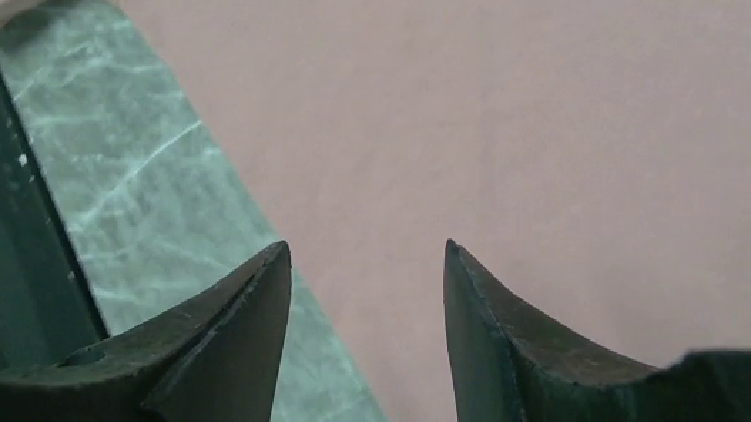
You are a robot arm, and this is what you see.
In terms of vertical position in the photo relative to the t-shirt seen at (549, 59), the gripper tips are further down.
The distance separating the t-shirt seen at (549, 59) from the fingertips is 8 inches.
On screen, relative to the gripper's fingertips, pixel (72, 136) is higher.
